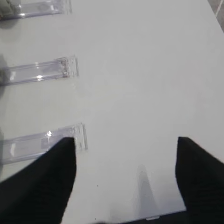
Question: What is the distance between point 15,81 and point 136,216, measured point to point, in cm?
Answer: 27.2 centimeters

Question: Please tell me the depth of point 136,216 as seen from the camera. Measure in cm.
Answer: 28.2 centimeters

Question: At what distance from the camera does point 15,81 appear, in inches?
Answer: 14.9 inches

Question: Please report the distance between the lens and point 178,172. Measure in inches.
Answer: 4.5 inches

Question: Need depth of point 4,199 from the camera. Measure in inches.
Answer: 2.6 inches

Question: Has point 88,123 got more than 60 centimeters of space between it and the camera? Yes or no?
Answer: No

